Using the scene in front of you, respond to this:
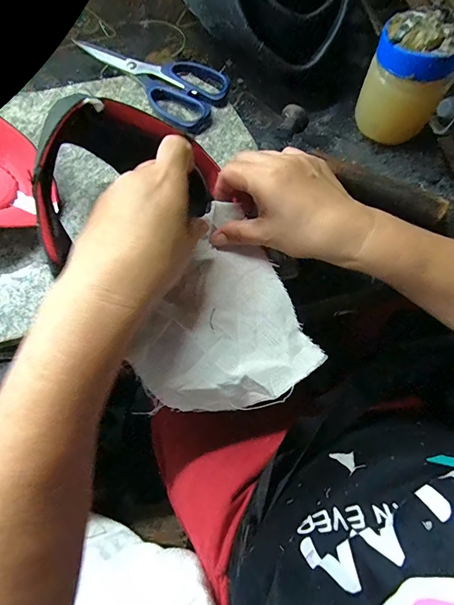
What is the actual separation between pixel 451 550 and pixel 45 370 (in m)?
0.234

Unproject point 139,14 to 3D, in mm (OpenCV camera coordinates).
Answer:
(-112, -368, 451)

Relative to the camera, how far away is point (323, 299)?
1.438 ft

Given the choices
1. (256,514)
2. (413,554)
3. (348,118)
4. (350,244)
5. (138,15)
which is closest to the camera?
(413,554)

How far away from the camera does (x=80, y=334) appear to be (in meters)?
0.169

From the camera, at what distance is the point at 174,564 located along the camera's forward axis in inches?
16.23

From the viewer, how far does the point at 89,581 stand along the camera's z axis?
0.407m

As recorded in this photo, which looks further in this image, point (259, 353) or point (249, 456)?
point (249, 456)

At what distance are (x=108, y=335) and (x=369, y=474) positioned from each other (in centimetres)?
23.6

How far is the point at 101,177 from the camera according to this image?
13.85 inches

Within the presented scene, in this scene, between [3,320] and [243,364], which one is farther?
[3,320]

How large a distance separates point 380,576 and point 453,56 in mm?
380

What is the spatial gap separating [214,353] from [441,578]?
6.87 inches

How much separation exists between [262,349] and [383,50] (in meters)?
0.283

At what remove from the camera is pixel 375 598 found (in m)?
0.192

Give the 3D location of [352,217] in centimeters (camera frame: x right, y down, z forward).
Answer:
(9.2, -6.2, 25.8)

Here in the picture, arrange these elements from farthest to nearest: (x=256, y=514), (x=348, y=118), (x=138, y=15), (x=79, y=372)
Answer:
(x=138, y=15) > (x=348, y=118) > (x=256, y=514) > (x=79, y=372)

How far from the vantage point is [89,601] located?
1.296ft

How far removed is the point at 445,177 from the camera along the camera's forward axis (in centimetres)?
36.8

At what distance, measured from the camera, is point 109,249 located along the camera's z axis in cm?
18.8

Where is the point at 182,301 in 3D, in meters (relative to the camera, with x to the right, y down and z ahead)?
(-0.036, -0.001, 0.285)

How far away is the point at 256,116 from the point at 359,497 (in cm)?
39.1
